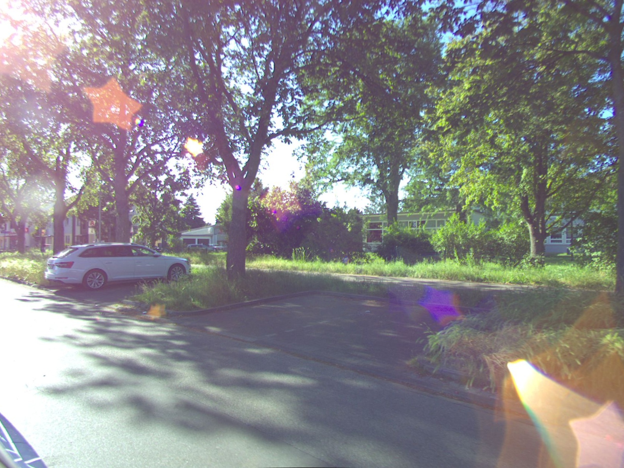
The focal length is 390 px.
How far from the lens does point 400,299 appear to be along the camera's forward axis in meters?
9.42

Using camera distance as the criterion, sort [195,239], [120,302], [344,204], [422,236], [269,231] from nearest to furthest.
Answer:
[120,302] → [422,236] → [344,204] → [269,231] → [195,239]

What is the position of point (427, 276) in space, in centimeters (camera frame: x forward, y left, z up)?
(1475, -438, -156)

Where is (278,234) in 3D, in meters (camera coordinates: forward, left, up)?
(22.77, 1.97, -0.04)

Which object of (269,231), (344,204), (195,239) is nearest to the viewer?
(344,204)

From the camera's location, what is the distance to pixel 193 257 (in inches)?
1119

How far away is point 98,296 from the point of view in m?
11.9

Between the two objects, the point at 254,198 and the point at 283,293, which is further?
the point at 254,198

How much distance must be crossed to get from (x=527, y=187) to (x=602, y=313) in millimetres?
8835

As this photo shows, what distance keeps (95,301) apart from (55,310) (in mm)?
1285

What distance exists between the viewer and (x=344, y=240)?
19757mm

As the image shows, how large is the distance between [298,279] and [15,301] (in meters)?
7.78

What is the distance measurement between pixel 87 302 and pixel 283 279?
5442 millimetres

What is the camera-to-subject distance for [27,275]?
48.7 ft

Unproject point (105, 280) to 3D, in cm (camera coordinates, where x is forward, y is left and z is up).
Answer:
(1280, 679, -148)

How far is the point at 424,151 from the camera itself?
10189 millimetres

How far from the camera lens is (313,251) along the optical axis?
20871 millimetres

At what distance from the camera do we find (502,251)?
54.3 ft

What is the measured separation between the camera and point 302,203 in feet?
71.7

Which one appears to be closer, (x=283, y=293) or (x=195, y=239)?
(x=283, y=293)

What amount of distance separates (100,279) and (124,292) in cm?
89

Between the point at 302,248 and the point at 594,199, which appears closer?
the point at 594,199

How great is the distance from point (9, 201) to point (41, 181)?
22.3 ft
